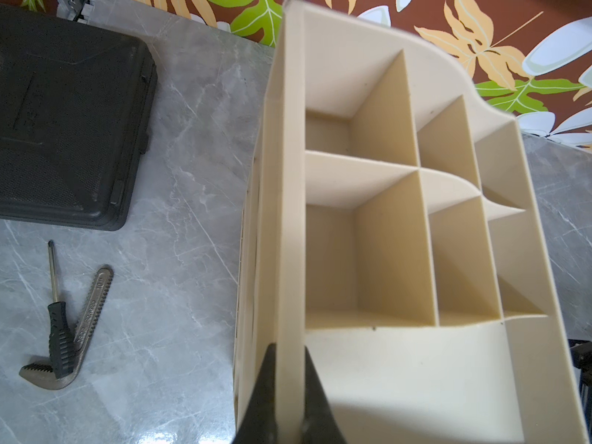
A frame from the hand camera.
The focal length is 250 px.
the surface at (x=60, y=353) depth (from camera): 25.3 cm
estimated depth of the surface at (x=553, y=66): 44.5 cm
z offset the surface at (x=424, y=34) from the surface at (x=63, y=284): 13.0 cm
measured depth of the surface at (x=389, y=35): 12.6 cm
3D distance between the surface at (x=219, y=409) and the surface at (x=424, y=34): 59.5 cm
